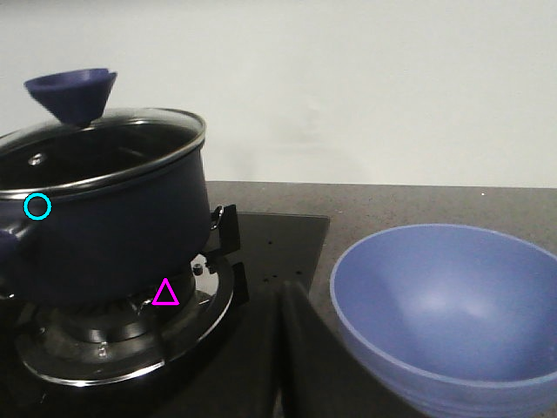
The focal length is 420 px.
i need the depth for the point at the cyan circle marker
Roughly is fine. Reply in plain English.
Its depth is about 247 millimetres.
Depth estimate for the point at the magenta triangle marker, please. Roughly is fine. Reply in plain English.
The camera is 332 millimetres from the point at the magenta triangle marker.
